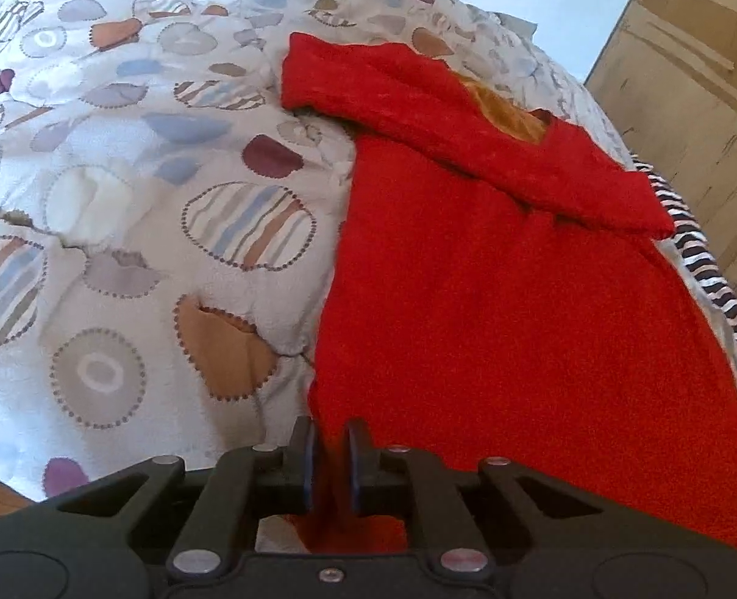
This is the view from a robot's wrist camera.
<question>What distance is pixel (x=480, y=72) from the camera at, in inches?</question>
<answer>24 in</answer>
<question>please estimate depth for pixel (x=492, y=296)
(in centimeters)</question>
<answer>27 cm</answer>
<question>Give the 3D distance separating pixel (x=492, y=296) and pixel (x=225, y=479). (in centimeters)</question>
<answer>21 cm</answer>
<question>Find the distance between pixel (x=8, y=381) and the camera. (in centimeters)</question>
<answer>17 cm</answer>
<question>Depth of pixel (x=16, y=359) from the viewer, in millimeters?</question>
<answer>176 mm</answer>
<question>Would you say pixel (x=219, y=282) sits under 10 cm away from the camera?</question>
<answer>no</answer>
